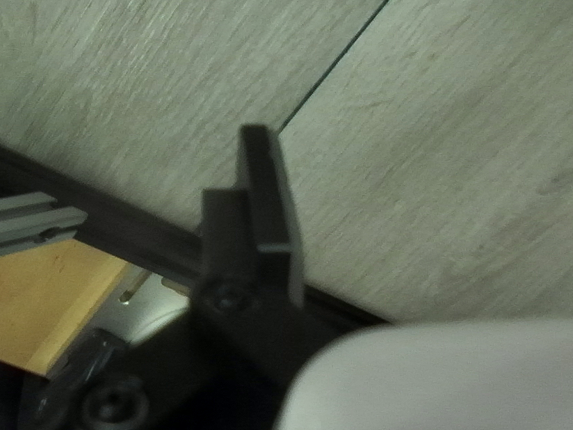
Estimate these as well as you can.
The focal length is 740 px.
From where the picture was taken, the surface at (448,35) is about 13 inches away.
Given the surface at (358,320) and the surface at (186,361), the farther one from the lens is the surface at (358,320).
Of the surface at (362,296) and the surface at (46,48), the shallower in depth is the surface at (46,48).
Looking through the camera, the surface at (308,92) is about 14 inches away.
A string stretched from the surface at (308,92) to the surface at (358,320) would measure 6 inches.
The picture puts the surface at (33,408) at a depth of 18 inches.
